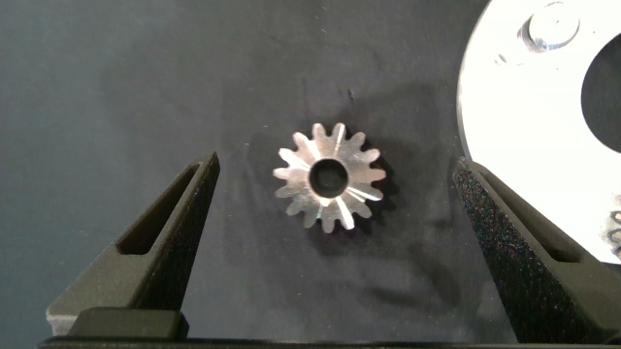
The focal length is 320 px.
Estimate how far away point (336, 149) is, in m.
0.131
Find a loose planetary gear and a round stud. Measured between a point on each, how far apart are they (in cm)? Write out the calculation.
Loose planetary gear: pixel (329, 176), depth ≈ 13.7 cm
Round stud: pixel (553, 25), depth ≈ 9.6 cm
Difference in the image plane ≈ 8.1 cm
Depth difference = 13.7 − 9.6 = 4.1 cm
Total distance = √(difference in the image plane² + depth difference²) = √(8.1² + 4.1²) = 9.1 cm
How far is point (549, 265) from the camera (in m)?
0.074
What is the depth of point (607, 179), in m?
0.124
